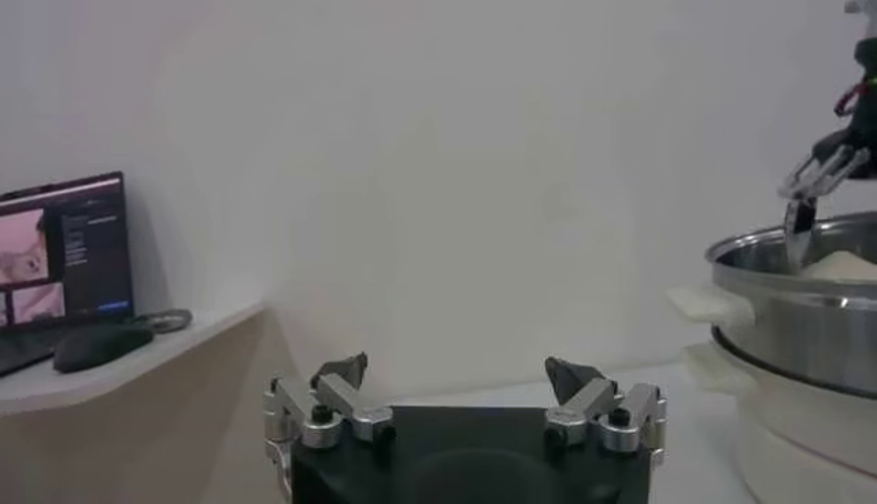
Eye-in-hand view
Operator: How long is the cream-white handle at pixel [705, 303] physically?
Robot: 69 mm
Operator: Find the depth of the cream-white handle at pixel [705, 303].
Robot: 358 mm
